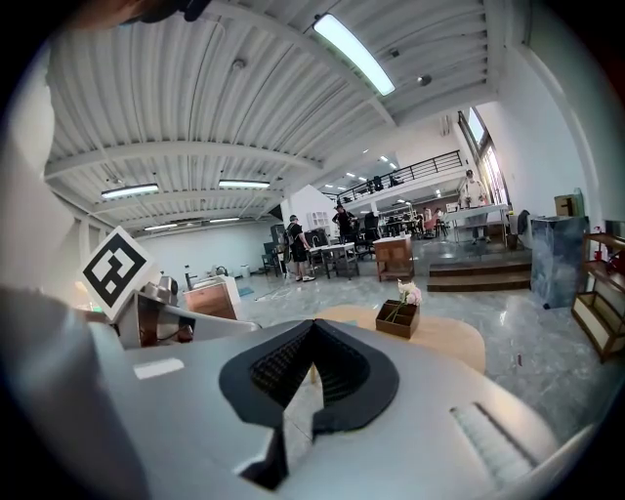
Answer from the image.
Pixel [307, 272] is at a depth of 3.89m.
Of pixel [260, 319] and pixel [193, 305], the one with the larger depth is pixel [260, 319].
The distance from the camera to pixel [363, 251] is 3.69m.
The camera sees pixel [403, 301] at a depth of 0.65m.
